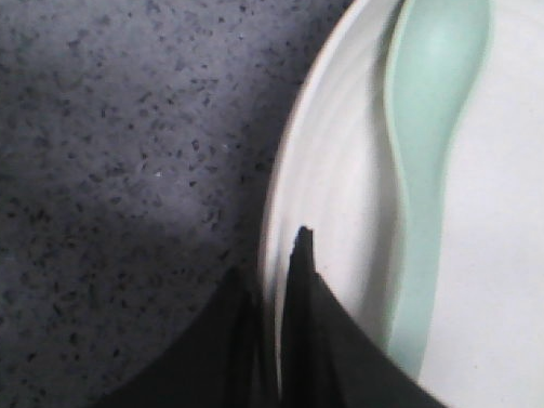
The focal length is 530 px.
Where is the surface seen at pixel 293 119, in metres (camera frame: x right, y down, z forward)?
(0.005, -0.021, 0.133)

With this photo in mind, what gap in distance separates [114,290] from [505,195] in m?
0.141

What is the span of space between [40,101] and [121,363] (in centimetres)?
6.6

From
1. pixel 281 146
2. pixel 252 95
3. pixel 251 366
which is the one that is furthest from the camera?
pixel 252 95

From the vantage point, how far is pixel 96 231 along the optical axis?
130 millimetres

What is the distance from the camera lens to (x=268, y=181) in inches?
6.06

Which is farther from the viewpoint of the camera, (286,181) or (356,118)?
(356,118)

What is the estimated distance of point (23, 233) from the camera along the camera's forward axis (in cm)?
12.3

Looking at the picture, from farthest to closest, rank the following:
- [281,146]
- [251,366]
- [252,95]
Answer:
[252,95] → [281,146] → [251,366]

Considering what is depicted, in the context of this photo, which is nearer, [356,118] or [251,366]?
[251,366]

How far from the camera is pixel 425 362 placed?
174 mm

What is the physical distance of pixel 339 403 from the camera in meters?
0.073

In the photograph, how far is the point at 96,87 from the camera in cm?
13.2

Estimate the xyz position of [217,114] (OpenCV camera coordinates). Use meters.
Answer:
(-0.015, -0.025, 0.148)

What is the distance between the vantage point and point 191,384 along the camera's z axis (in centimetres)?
7.4

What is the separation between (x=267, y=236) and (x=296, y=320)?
2.5cm

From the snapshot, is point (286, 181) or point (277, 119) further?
point (277, 119)

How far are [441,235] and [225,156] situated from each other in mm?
81

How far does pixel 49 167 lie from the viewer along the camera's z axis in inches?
4.96

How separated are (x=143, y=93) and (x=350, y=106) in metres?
0.062

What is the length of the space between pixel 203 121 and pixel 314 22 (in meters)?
0.051

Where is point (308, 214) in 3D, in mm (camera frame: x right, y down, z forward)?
(10, 3, 150)

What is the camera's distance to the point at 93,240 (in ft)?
0.426
